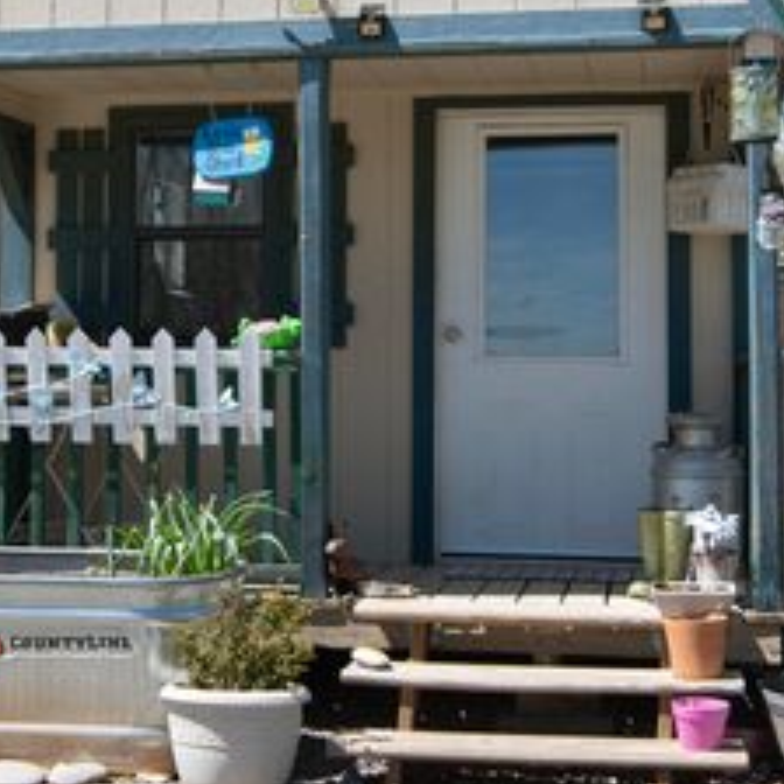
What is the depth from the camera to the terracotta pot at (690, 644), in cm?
585.2
